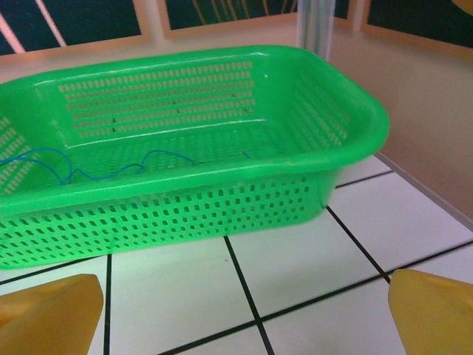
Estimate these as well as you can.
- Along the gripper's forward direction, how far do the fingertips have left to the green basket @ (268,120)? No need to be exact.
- 326 millimeters in the pointing direction.
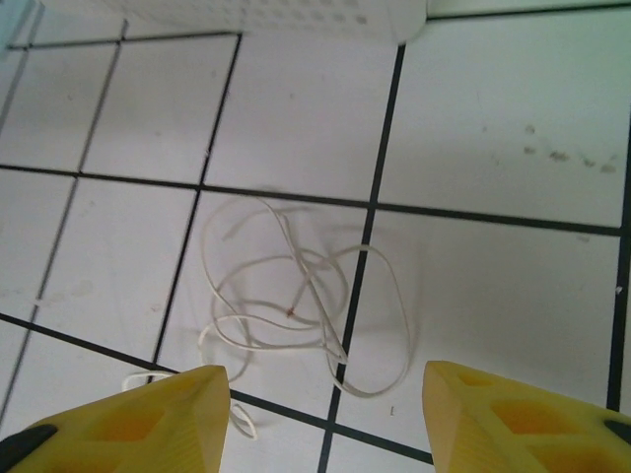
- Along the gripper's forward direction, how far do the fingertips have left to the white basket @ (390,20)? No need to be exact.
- 125 millimeters in the pointing direction.
